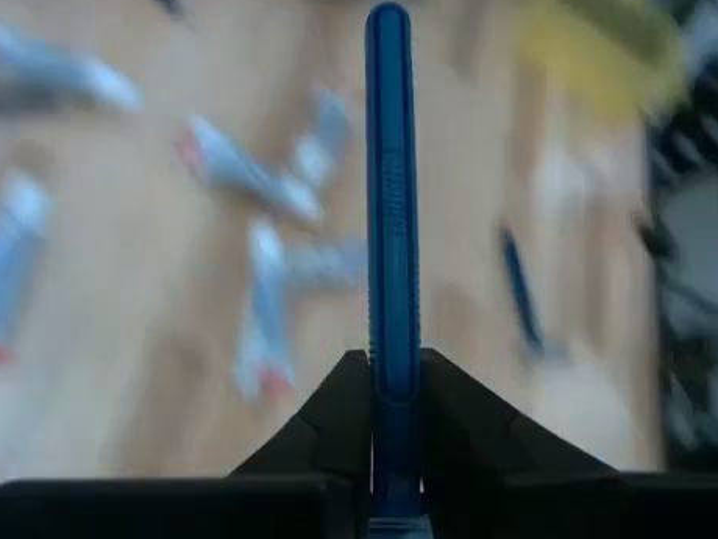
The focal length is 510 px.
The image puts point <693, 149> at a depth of 76.6 centimetres.
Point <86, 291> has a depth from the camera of 28.9 centimetres.
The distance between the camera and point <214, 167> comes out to 34.3 centimetres.
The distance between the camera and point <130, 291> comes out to 30.0 centimetres.
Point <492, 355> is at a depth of 39.0 centimetres.
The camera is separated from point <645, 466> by 40.9 centimetres.
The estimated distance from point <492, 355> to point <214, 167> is 24.7 centimetres.
